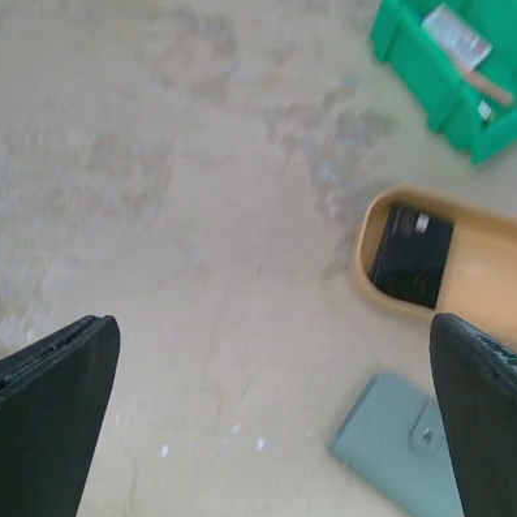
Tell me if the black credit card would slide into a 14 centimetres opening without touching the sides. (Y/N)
Y

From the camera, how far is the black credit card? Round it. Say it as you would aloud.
forty-six centimetres

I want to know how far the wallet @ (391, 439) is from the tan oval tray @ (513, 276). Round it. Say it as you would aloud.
eighteen centimetres

